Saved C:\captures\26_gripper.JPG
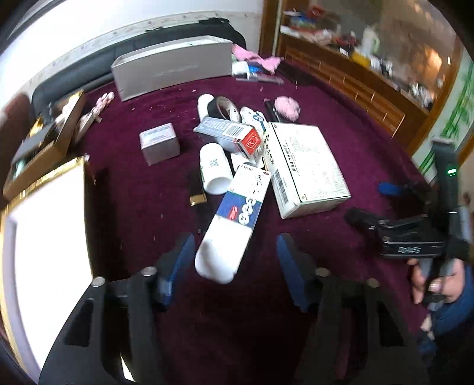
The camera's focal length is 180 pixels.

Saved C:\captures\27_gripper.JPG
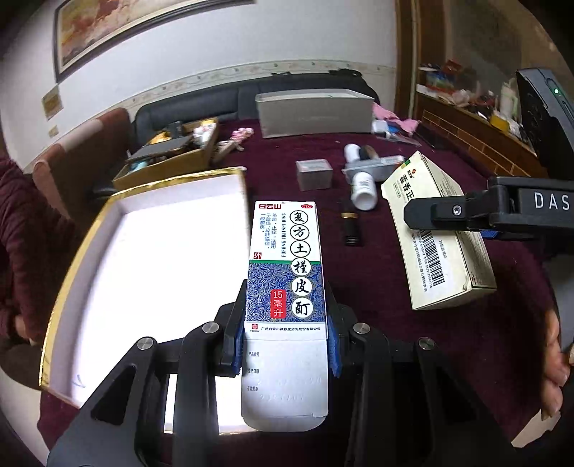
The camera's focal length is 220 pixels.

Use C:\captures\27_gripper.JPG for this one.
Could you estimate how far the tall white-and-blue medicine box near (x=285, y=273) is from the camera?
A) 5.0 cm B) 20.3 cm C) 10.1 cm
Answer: C
